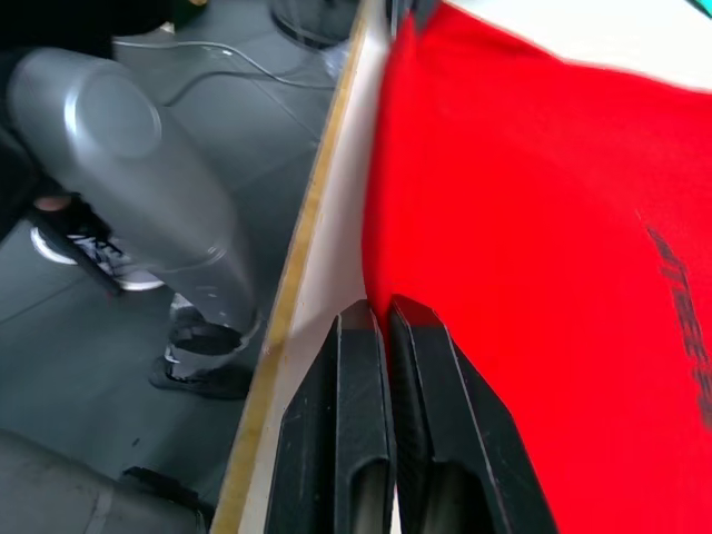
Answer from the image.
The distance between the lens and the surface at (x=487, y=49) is 19.6 centimetres.
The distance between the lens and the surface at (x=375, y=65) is 17.5 centimetres.
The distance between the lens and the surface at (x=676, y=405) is 12.8 centimetres.
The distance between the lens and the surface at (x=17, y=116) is 24.7 centimetres.
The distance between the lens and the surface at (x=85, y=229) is 75.1 centimetres.
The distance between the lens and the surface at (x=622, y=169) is 18.6 centimetres.
